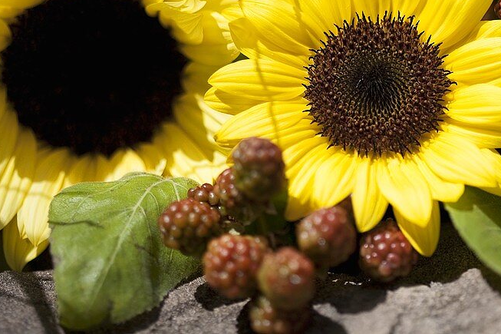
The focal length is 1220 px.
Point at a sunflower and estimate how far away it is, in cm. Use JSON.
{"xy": [381, 79], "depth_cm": 36.3}
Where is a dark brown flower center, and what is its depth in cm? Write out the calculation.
Pixel: (90, 71)
Endpoints: (0, 55), (180, 87)
Size in pixels = sqrt((180 - 0)^2 + (87 - 55)^2) = 183 px
Physical size ≈ 5.7 cm
Distance = focal length * physical size / size in pixels = 1220 * 5.7 / 183 = 38.0 cm
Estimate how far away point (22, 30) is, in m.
0.368
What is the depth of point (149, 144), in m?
0.387
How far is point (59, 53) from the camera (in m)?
0.375
